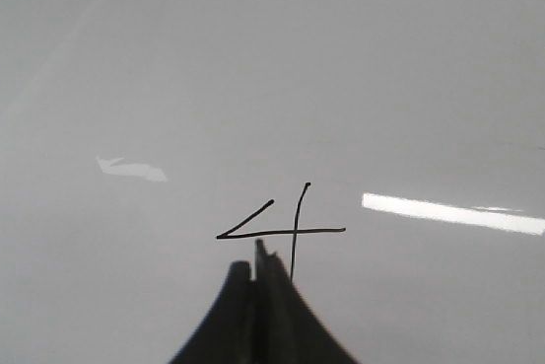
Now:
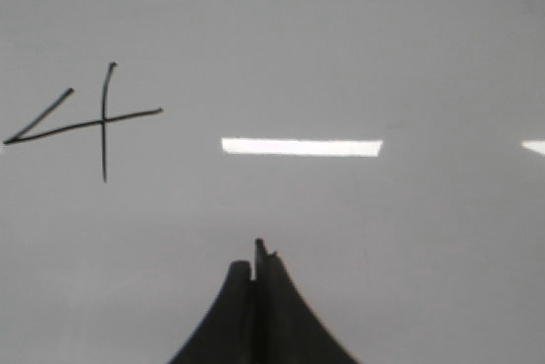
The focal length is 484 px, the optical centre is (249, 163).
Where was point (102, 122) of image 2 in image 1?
[294, 232]
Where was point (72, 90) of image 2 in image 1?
[273, 201]
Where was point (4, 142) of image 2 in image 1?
[216, 237]
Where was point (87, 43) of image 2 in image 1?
[289, 165]
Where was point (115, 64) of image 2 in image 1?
[309, 184]
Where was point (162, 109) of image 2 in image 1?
[344, 228]
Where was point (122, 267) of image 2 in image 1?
hidden
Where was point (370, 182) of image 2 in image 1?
[543, 329]
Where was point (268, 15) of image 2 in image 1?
[451, 157]
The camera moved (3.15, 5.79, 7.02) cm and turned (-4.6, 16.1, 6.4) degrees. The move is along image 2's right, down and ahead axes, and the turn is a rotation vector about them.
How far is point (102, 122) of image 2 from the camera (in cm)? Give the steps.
In image 1: (294, 232)
Lens distortion: small
Corrected for the turn = (294, 232) rotated by (4.6, -16.1, -6.4) degrees = (163, 195)
Disparity in y = 195 − 122 = 73 px
Pixels from centre = 195 − 163 = 32 px
Depth = (focal length × move down − pixels from centre × move ahead) ÷ disparity = (484 × 5.79 − 32 × 7.02) ÷ 73 = (2802.36 − 224.64) ÷ 73 = 2577.72 ÷ 73 = 35.3 cm
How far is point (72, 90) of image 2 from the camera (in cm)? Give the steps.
In image 1: (273, 201)
Lens distortion: small
Corrected for the turn = (273, 201) rotated by (4.6, -16.1, -6.4) degrees = (137, 167)
Disparity in y = 167 − 90 = 77 px
Pixels from centre = 167 − 163 = 4 px
Depth = (focal length × move down − pixels from centre × move ahead) ÷ disparity = (484 × 5.79 − 4 × 7.02) ÷ 77 = (2802.36 − 28.08) ÷ 77 = 2774.28 ÷ 77 = 36.0 cm
